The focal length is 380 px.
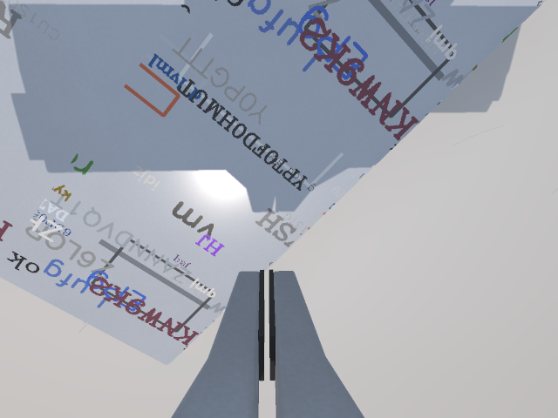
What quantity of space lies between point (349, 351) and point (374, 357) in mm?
13

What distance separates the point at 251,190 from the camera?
111mm

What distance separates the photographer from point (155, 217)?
113mm

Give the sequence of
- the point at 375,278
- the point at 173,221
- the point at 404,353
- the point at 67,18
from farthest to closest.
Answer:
the point at 404,353
the point at 375,278
the point at 173,221
the point at 67,18

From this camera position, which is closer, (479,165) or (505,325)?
(479,165)

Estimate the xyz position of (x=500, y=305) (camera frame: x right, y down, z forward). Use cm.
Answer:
(9.9, 4.3, 17.1)

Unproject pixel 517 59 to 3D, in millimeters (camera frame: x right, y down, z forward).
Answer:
(77, -49, 125)

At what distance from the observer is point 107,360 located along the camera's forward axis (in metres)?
0.17

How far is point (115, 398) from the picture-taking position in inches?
7.25

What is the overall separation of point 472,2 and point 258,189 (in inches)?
2.80

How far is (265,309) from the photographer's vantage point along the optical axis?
16.5 centimetres

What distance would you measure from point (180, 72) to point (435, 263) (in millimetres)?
123

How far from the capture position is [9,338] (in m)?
0.16

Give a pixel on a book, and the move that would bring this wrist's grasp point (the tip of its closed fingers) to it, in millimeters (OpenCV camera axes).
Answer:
[203,138], offset (-17, -38, 14)

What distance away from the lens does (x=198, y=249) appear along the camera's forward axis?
11.9cm

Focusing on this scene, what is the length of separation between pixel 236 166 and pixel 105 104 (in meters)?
0.04

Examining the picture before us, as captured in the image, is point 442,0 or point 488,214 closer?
point 442,0

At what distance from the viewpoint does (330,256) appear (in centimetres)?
15.5
